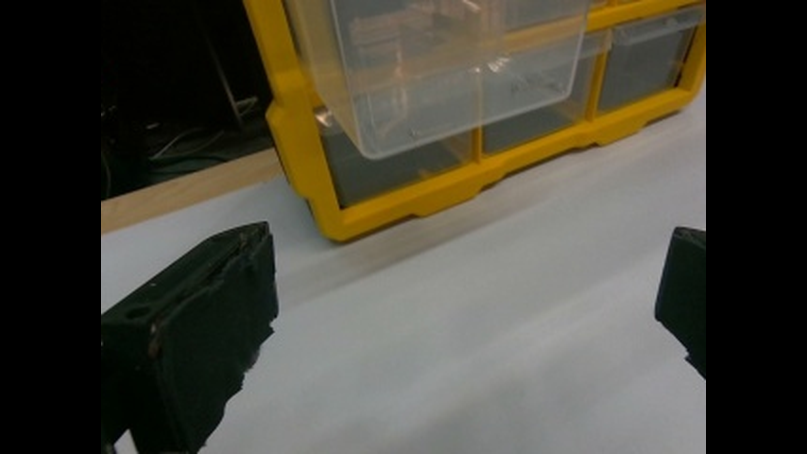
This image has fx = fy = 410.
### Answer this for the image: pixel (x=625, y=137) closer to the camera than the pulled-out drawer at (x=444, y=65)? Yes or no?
no

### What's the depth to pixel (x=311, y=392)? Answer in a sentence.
The depth is 0.228m.

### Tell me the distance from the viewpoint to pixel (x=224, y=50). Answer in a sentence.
I'd estimate 1.453m.

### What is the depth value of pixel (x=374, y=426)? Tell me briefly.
0.211m from the camera.

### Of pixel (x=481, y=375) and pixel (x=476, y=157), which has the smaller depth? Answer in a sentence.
Pretty sure it's pixel (x=481, y=375).

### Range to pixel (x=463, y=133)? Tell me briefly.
Roughly 0.310m from the viewpoint.

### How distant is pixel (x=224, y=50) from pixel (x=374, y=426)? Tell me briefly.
~1.554m

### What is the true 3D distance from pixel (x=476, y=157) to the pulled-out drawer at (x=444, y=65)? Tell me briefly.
Around 0.154m.

